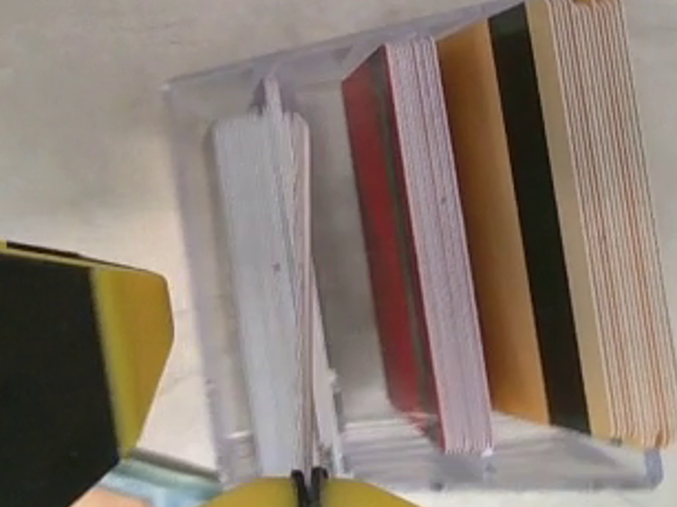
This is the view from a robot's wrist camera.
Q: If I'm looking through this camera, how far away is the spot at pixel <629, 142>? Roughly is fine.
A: 7 inches
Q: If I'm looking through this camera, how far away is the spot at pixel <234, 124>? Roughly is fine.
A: 8 inches
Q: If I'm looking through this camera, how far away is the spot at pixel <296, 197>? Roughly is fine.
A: 8 inches
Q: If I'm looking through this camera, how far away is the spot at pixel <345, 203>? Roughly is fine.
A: 10 inches
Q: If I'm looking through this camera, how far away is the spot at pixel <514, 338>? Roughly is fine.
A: 7 inches
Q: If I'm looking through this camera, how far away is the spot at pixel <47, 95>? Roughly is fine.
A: 10 inches
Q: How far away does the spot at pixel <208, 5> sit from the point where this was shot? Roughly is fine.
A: 10 inches
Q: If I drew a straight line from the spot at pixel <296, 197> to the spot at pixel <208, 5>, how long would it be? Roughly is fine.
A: 3 inches
